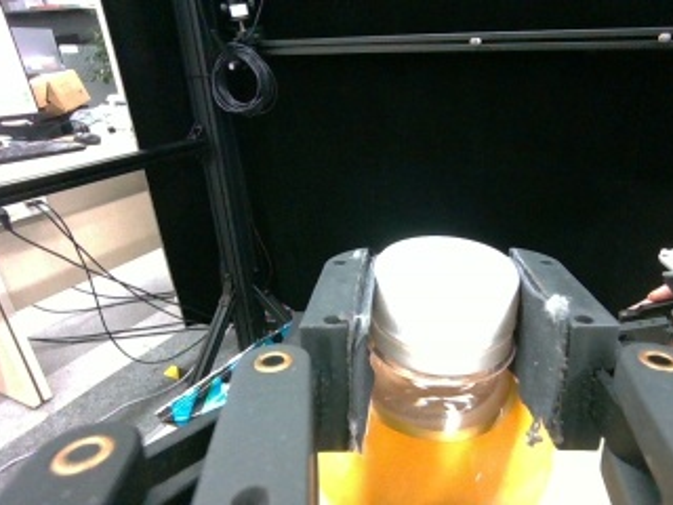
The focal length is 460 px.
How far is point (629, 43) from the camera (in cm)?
89.8
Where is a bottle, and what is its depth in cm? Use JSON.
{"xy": [449, 453], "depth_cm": 8.6}
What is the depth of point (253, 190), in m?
1.452
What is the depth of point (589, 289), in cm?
116.1
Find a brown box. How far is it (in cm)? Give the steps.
Location: (57, 89)
Edges: (36, 100), (84, 84)
Apparent size = √((84 - 36)² + (100 - 84)²) = 51 px
Real size ≈ 18.2 cm
Distance from the camera = focal length × real size / apparent size = 460 × 18.2 / 51 = 164.2 cm
